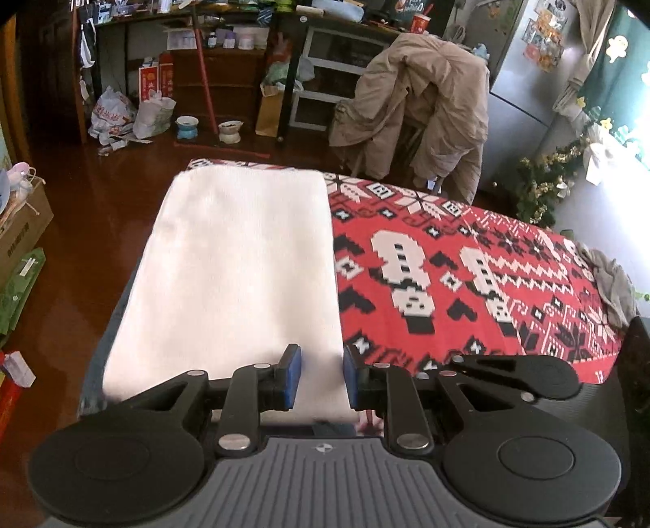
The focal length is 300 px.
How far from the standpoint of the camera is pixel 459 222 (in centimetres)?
43.3

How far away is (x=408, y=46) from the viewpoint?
730mm

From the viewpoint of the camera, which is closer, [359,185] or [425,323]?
[425,323]

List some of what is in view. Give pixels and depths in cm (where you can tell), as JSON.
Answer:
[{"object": "grey garment", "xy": [614, 284]}, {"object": "cardboard box", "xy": [20, 228]}, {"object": "folded white cloth", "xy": [240, 276], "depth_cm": 18.8}, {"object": "red patterned cover", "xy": [467, 264], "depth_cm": 37.1}, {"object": "beige coat", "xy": [427, 106], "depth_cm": 89.6}]

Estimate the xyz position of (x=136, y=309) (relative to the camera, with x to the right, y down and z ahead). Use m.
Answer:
(-0.112, 0.016, 0.155)

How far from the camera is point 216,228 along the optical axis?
20.5 cm

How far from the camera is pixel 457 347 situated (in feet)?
0.92

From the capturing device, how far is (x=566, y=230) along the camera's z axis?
1.16 m

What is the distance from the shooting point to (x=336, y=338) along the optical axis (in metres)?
0.17

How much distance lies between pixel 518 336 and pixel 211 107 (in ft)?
4.84

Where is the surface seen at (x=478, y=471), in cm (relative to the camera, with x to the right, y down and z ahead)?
(3.1, 3.8, 4.7)

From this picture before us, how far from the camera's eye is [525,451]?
4.9 cm

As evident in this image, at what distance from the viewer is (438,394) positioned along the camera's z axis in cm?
8.7

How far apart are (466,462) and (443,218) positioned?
0.43m

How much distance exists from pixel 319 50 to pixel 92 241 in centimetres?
145.7

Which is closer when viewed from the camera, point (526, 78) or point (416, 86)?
point (416, 86)

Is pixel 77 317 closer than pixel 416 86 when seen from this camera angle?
Yes

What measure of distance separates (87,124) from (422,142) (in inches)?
70.47
